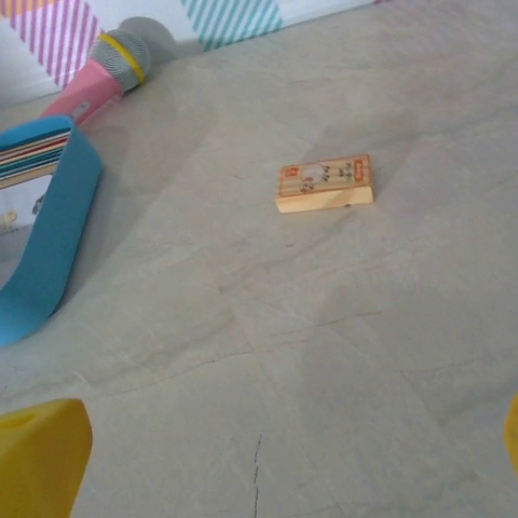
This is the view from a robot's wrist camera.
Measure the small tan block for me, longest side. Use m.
Approx. 0.058 meters
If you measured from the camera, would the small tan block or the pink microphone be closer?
The small tan block
